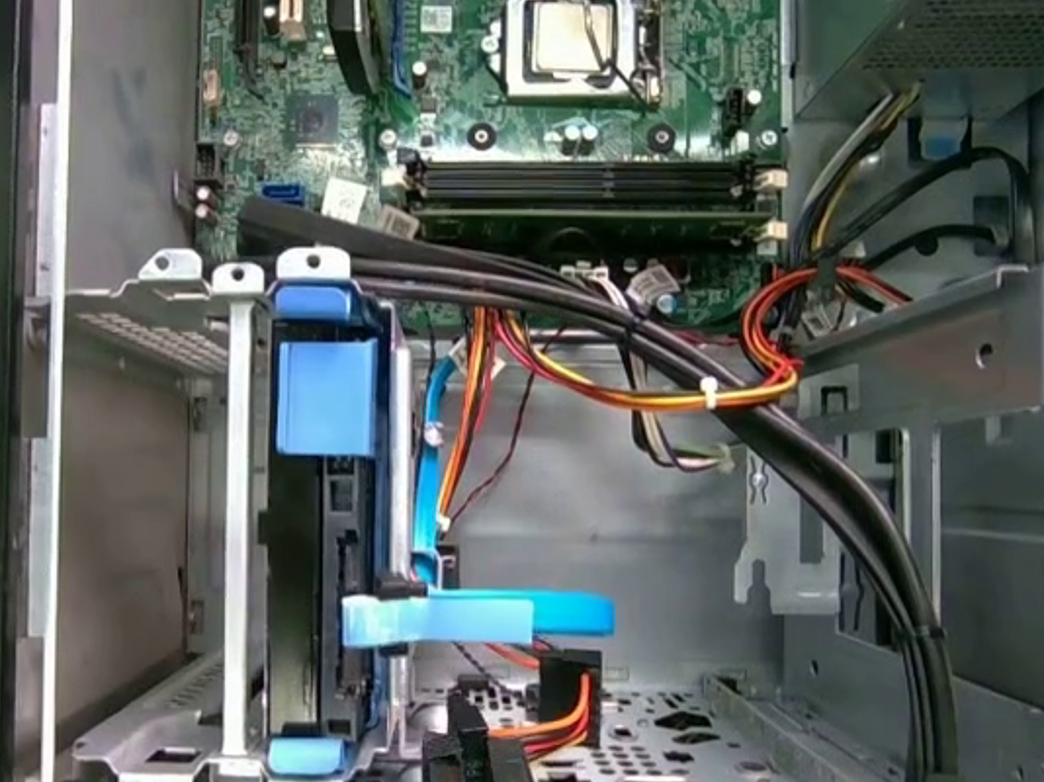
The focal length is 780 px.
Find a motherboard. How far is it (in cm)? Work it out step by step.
Location: (556, 124)
Opposite edges: (198, 157), (781, 157)
Size in pixels = 781 − 198 = 583 px
True size ≈ 24.0 cm
Depth = focal length × true size ÷ size in pixels = 780 × 24.0 ÷ 583 = 32.1 cm
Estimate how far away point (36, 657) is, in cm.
17.2
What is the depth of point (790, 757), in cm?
22.9
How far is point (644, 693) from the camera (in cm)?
31.8
